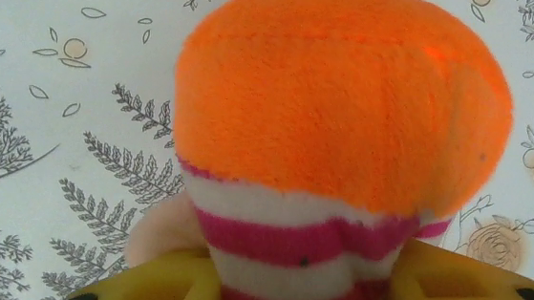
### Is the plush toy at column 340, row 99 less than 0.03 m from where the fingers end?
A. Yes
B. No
B

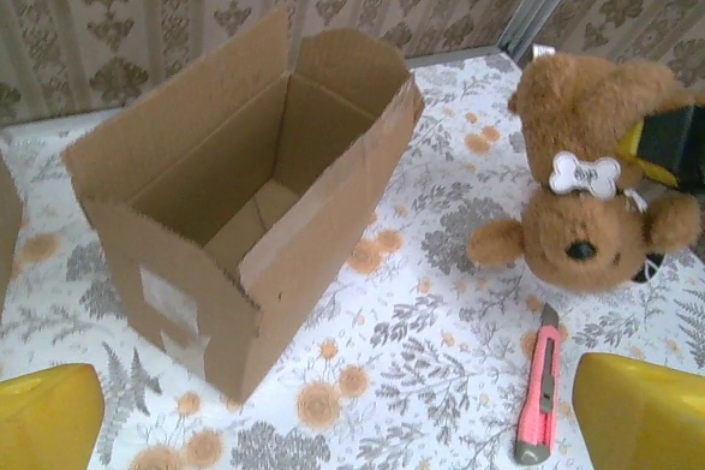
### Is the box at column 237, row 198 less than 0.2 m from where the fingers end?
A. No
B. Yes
A

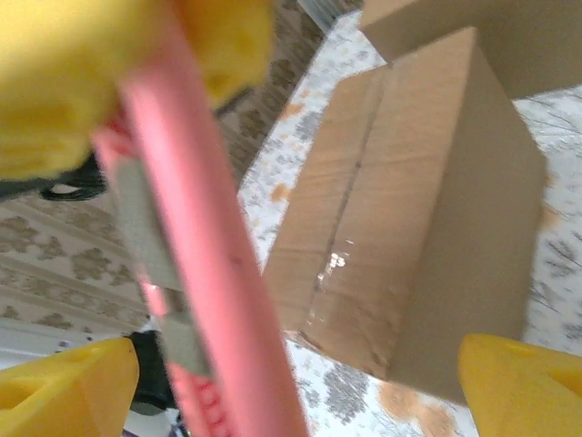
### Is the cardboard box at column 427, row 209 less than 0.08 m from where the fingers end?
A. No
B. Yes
A

